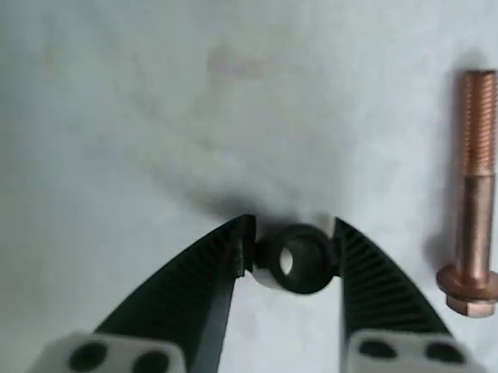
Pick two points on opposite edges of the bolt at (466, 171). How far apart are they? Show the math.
Actual size ≈ 7.2 cm
Endpoints: (462, 74), (474, 317)
Size in pixels = √((474 − 462)² + (317 − 74)²) = 243 px
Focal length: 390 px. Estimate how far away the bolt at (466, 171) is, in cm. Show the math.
Depth = focal length × actual size / size in pixels = 390 × 7.2 / 243 = 11.6 cm
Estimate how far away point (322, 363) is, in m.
0.147
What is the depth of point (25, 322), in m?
0.140
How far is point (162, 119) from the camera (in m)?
0.116
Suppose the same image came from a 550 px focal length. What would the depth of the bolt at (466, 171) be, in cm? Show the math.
Depth = focal length × actual size / size in pixels = 550 × 7.2 / 243 = 16.3 cm
